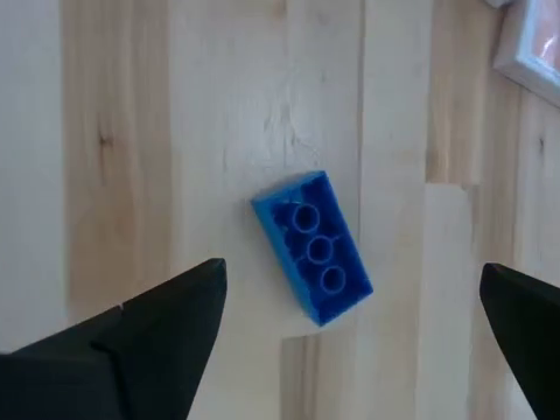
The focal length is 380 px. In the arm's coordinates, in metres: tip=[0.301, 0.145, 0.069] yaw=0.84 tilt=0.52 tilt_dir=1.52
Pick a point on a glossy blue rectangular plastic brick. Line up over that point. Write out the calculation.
Glossy blue rectangular plastic brick: pixel (298, 210)
Going straight down, the gripper lands at: (287, 249)
Offset right in the image: about 0.004 m
Offset up in the image: about 0.016 m
Image right, in the arm's axes = (cos(yaw), sin(yaw)) = (cos(0.84), sin(0.84)) = (0.667, 0.745)
Image up, in the arm's axes = (-sin(yaw), cos(yaw)) = (-0.745, 0.667)
Move = offset right * image right + offset up * image up = 0.004 * (0.667, 0.745) + 0.016 * (-0.745, 0.667) = (-0.009, 0.014) m
New position = tip + move = (0.301, 0.145) + (-0.009, 0.014) = (0.292, 0.159) m
Length of the move = sqrt((-0.009)^2 + 0.014^2) = 0.017 m
Already lined up (within 0.02 m)? 0.017 < 0.02, so yes
